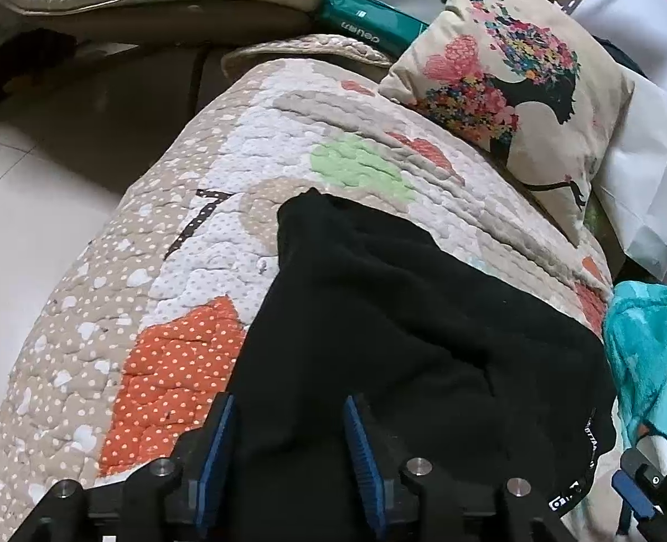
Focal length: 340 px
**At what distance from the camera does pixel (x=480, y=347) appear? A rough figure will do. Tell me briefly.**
Estimated at 16 centimetres.

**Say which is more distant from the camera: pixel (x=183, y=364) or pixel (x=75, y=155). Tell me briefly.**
pixel (x=75, y=155)

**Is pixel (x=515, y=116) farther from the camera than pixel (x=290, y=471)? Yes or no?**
Yes

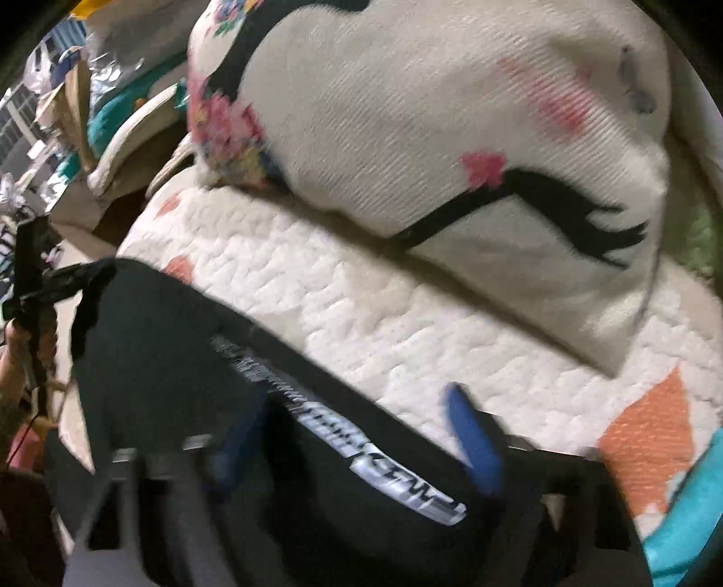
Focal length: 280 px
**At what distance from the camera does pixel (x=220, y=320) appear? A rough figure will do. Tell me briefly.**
Estimated at 16 centimetres.

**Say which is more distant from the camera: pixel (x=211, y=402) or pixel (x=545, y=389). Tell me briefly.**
pixel (x=211, y=402)

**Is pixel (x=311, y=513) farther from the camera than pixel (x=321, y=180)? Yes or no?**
No

